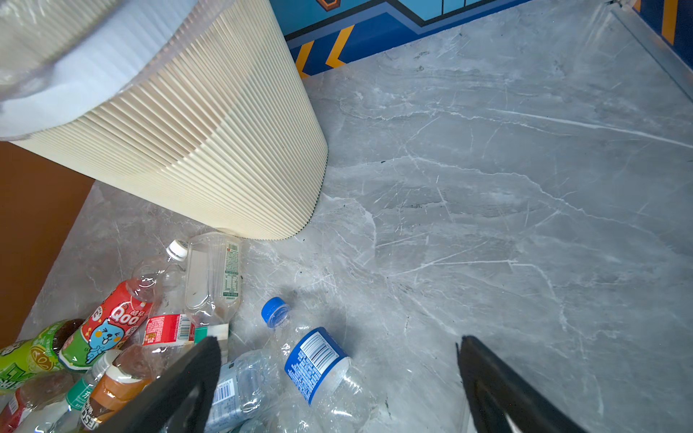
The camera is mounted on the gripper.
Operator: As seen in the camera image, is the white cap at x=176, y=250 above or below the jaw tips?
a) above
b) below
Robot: a)
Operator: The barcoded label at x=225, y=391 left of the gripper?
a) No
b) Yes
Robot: b)
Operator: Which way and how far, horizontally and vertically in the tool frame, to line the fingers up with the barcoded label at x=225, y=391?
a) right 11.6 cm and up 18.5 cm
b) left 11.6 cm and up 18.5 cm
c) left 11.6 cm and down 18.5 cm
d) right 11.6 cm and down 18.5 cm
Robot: c)
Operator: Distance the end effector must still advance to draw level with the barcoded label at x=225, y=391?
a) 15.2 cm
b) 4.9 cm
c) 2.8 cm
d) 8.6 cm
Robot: d)
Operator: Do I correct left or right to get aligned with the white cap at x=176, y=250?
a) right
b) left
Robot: b)
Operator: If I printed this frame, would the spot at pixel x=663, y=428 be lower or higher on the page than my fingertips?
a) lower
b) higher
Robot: a)
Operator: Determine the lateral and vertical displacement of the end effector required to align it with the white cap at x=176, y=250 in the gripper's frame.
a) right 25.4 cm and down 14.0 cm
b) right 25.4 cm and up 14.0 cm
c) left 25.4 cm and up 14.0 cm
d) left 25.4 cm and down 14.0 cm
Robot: d)
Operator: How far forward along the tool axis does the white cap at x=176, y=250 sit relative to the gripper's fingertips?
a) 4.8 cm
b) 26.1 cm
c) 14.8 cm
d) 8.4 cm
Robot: b)
